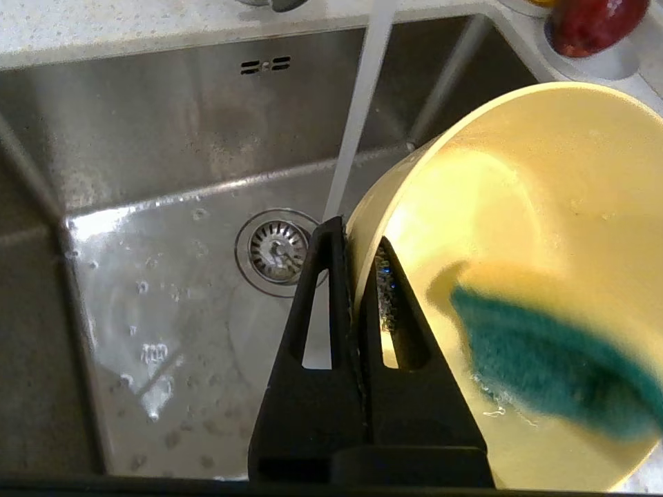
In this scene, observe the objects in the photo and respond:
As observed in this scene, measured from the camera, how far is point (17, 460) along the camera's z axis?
9.46 inches

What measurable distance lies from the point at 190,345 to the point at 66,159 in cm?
20.8

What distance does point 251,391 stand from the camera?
43.2 centimetres

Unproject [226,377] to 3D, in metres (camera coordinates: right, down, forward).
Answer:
(-0.104, 0.126, 0.432)

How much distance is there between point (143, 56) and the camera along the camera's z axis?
33.9cm

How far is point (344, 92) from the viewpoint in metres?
0.453

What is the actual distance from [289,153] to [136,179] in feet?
0.554

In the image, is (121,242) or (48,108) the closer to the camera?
(48,108)

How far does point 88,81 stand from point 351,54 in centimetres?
22.7

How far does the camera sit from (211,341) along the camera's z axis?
0.441 metres

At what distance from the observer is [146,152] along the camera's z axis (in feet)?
1.377

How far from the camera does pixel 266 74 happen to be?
40.0 cm

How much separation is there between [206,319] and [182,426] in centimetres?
10.4

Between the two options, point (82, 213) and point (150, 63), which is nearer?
point (150, 63)

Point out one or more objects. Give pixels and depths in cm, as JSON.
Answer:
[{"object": "large square brushed stainless-steel sink", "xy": [25, 173], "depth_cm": 37.5}]

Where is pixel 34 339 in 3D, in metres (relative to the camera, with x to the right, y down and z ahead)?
(-0.220, 0.067, 0.313)

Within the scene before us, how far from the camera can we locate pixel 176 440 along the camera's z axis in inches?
15.69
